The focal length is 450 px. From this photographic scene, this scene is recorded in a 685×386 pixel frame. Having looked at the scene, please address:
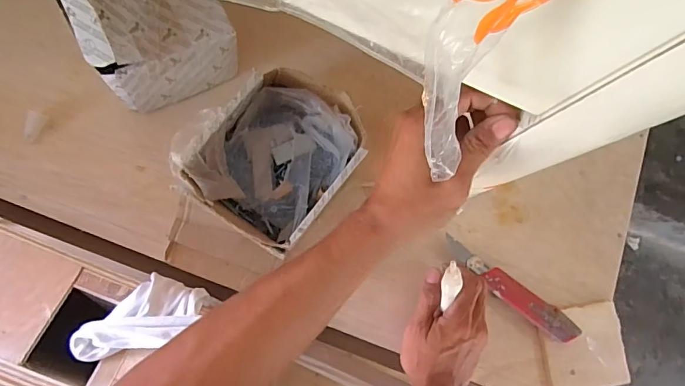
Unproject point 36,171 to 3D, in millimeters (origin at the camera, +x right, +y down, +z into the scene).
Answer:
(-306, -21, 445)

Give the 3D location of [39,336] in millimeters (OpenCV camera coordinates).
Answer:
(-258, 122, 380)

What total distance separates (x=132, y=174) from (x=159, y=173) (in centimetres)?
2.6

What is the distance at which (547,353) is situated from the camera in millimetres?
507

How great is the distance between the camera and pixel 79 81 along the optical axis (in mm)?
473

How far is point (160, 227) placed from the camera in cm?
45.6

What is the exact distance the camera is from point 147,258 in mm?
450

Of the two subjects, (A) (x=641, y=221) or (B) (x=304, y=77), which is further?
(A) (x=641, y=221)

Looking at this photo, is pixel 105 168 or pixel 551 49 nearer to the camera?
pixel 551 49

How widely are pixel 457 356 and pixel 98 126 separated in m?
0.440

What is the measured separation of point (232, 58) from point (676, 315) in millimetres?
1717

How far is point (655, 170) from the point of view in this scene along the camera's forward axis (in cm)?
142.7

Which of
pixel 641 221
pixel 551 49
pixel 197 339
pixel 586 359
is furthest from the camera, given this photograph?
pixel 641 221

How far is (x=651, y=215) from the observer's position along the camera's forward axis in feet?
4.576

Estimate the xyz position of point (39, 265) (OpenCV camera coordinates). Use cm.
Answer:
(-26.6, 6.3, 39.1)

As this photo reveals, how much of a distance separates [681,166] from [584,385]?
1242mm

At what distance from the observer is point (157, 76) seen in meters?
0.418

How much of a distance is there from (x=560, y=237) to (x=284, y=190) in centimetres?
34.2

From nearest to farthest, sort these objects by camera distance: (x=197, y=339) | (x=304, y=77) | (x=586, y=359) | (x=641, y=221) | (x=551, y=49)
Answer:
(x=551, y=49)
(x=197, y=339)
(x=304, y=77)
(x=586, y=359)
(x=641, y=221)

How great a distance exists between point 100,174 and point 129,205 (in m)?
0.046

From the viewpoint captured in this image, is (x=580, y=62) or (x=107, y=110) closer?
(x=580, y=62)

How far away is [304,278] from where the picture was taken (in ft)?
1.008

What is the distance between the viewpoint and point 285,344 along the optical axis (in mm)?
303
